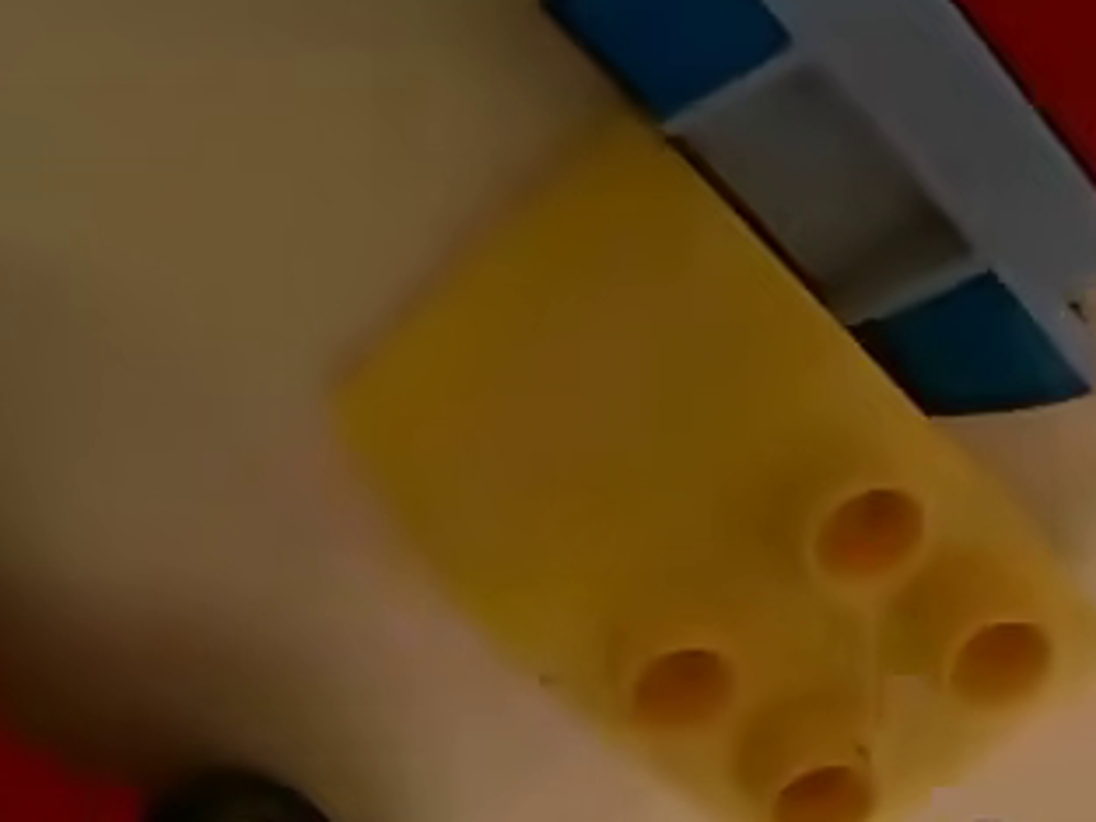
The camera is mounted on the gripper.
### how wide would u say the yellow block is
3.1 centimetres

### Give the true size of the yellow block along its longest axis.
5.2 centimetres

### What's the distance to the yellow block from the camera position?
9.3 centimetres

